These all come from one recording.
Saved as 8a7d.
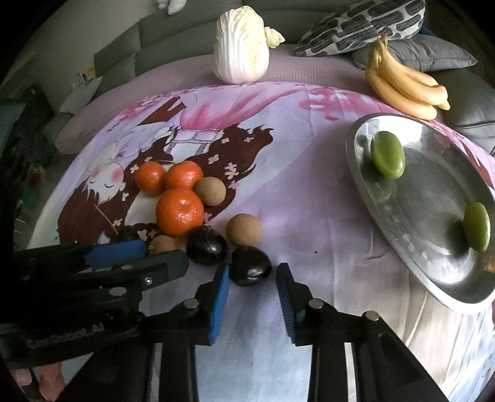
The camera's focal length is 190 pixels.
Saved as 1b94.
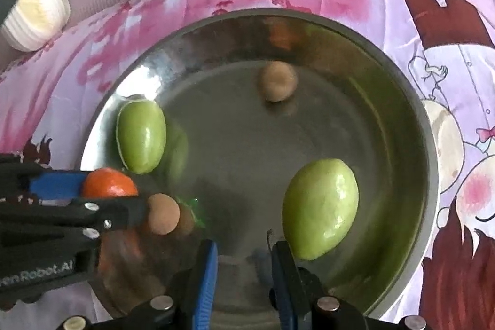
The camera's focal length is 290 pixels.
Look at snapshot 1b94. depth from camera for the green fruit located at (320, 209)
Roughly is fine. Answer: around 14 centimetres
